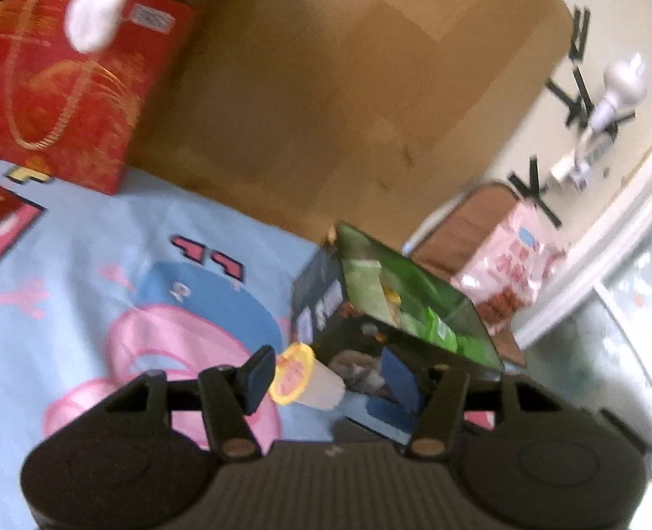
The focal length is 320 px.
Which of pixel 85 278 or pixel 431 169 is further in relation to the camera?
pixel 431 169

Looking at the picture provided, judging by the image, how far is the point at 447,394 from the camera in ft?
0.254

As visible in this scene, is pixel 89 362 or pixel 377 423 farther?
pixel 377 423

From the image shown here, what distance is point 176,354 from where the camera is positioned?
19.0 cm

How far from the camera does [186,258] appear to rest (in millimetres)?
259

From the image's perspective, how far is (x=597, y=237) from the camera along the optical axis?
1.729ft

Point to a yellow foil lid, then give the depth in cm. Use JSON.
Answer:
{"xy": [292, 373], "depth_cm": 20.8}

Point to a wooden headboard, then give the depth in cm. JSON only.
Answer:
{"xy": [347, 102], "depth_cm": 33.6}

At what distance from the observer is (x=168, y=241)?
260 mm

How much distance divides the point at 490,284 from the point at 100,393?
0.501 m

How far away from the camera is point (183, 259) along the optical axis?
0.255 metres

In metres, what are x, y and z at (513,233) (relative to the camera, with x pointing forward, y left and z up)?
(0.416, -0.278, 0.050)

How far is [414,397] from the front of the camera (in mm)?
93

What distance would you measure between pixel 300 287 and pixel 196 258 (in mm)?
99

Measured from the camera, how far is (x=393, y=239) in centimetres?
50.1

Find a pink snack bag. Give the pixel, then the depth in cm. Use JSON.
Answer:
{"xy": [509, 261], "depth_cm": 43.0}

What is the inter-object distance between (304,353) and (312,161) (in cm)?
25.7

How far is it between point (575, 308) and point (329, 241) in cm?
63.9

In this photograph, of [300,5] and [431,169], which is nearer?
[300,5]

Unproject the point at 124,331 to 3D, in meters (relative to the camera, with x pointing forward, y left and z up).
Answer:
(0.176, 0.132, -0.042)

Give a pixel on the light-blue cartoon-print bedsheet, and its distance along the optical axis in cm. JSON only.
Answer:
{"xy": [110, 240], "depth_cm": 21.7}
